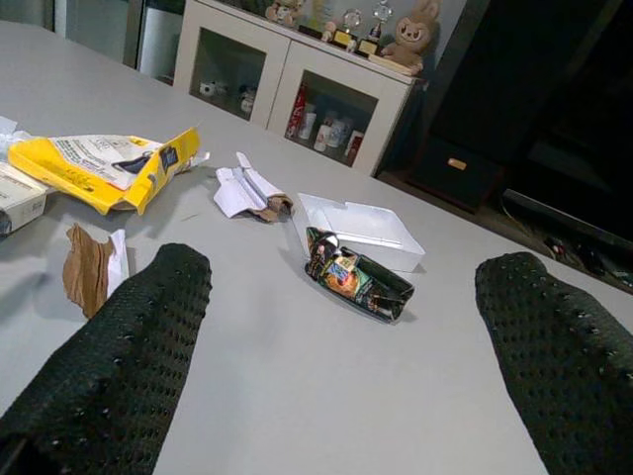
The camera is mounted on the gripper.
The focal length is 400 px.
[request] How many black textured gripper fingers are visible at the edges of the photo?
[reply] There are two black textured gripper fingers.
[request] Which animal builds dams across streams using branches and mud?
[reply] The beaver
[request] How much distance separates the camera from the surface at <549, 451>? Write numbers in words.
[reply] seventy-four millimetres
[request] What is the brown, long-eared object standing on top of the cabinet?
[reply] It is a plush toy.
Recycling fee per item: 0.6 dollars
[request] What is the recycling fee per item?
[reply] 0.6 dollars
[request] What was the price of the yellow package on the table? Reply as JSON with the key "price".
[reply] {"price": "cannot tell from the photo"}
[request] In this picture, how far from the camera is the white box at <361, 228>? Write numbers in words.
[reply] four hundred seventy-three millimetres
